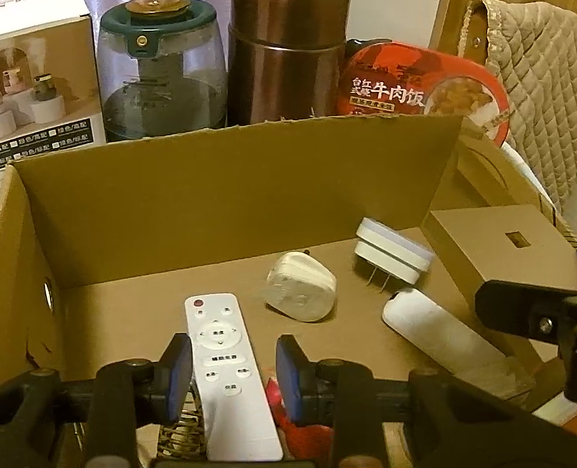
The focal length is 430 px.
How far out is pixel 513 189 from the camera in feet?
0.91

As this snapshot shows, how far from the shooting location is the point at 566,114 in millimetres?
618

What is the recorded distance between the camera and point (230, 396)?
0.24 meters

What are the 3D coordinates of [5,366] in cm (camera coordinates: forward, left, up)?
(14.9, 11.9, -5.8)

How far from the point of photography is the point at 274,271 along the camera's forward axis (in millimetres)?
297

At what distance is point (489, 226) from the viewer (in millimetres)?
190

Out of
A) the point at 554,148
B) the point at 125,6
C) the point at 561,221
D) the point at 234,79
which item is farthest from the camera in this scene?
the point at 554,148

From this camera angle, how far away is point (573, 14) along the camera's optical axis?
51.0 cm

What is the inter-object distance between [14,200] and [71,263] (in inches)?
3.61

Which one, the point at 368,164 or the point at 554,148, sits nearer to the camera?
the point at 368,164

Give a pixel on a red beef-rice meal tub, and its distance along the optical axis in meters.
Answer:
(419,91), 0.431 meters

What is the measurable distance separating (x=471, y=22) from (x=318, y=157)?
1.247 ft

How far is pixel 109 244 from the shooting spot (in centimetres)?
28.5

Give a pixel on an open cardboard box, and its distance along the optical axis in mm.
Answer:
(223, 184), 283 mm

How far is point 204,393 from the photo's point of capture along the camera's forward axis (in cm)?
23.7

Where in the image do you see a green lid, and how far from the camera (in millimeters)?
(192, 18), 320 millimeters

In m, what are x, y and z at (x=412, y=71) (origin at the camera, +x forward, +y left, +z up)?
(0.422, -0.135, 0.170)

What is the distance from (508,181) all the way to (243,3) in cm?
25.4

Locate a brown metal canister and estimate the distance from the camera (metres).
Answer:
(286,45), 0.345 metres

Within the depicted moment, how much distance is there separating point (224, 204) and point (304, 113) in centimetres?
15.5

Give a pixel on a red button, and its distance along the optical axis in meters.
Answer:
[199, 303], 0.291 meters

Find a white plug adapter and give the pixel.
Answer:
[300, 288]

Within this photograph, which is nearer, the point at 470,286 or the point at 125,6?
the point at 470,286
